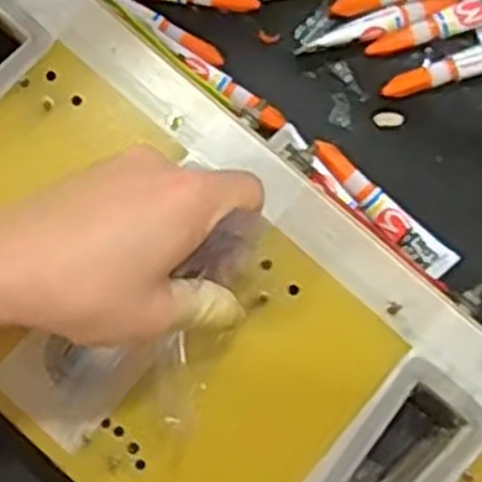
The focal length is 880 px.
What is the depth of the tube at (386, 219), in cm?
41.8
